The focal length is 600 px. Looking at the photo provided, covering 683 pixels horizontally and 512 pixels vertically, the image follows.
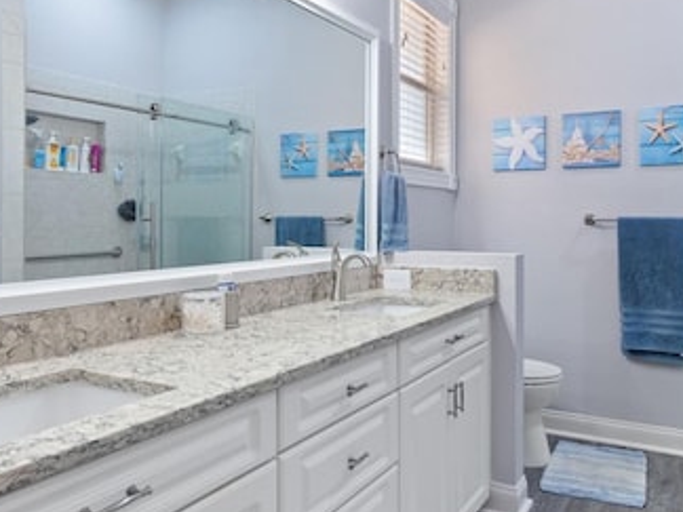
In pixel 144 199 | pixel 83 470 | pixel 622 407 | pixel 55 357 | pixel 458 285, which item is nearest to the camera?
pixel 83 470

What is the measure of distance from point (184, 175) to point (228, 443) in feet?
3.20

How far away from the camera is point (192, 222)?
6.15 feet

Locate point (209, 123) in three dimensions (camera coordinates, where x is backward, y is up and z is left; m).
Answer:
(-1.95, 0.43, 0.41)

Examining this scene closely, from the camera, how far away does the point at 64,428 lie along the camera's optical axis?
35.6 inches

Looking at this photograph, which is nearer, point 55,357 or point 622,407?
point 55,357

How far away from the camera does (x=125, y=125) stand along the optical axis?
65.7 inches

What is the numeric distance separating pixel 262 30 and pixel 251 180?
20.2 inches

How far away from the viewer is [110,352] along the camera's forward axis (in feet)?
4.60

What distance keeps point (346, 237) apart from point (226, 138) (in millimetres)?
656

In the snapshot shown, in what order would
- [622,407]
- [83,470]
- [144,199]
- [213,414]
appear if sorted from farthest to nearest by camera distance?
[622,407] → [144,199] → [213,414] → [83,470]

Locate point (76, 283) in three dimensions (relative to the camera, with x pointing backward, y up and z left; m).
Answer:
(-1.46, -0.06, 0.60)

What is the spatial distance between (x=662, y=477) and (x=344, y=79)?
7.23ft

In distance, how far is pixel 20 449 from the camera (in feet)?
2.71

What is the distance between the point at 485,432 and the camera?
7.31 feet

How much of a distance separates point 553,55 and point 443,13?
24.7 inches

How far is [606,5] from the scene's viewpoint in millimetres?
2824

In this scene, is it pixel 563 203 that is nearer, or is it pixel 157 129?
pixel 157 129

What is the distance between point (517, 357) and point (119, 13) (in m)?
1.77

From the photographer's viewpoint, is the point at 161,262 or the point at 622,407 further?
the point at 622,407

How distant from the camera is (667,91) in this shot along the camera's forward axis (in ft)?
8.82

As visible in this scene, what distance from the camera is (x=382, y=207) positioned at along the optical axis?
251cm

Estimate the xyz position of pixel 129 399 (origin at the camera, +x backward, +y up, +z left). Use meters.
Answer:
(-1.20, -0.27, 0.39)
